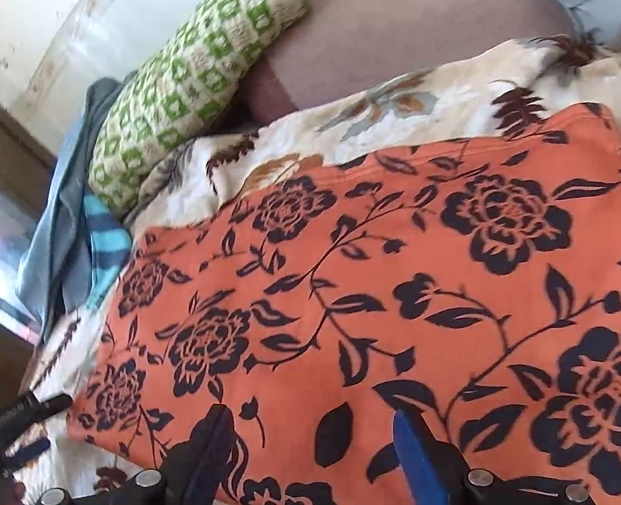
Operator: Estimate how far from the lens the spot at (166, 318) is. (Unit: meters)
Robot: 0.278 meters
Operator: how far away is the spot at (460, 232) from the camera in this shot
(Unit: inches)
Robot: 7.5 inches
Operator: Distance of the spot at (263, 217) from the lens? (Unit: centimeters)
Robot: 30.2 centimeters
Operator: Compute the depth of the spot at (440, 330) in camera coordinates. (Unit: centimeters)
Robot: 16.2 centimeters
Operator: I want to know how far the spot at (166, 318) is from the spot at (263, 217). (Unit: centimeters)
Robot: 12.3 centimeters
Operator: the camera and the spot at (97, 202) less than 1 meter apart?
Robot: yes
